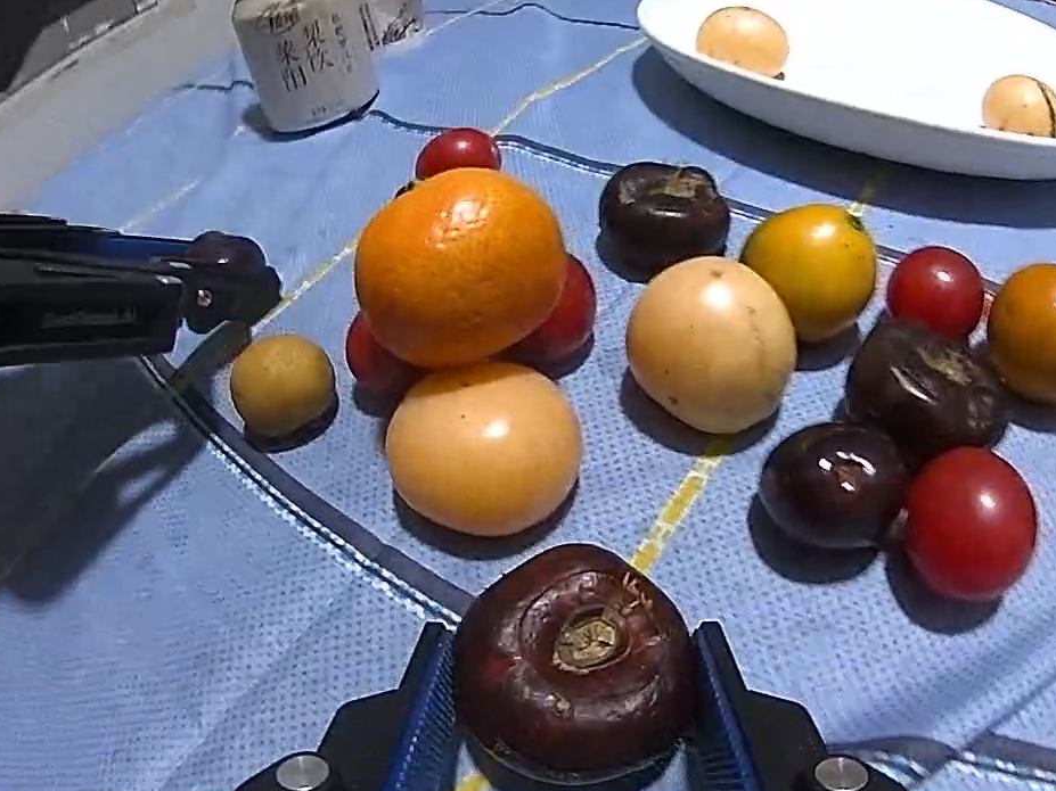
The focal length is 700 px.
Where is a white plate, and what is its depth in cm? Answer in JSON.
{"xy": [890, 66], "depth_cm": 30.3}
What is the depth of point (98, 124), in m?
1.02
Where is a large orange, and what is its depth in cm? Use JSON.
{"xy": [459, 266], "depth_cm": 13.0}
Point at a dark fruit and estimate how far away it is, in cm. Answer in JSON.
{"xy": [573, 657], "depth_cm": 11.2}
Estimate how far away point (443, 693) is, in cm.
10.8
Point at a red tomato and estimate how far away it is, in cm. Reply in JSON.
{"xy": [972, 524], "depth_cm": 11.9}
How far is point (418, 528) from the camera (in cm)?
16.3
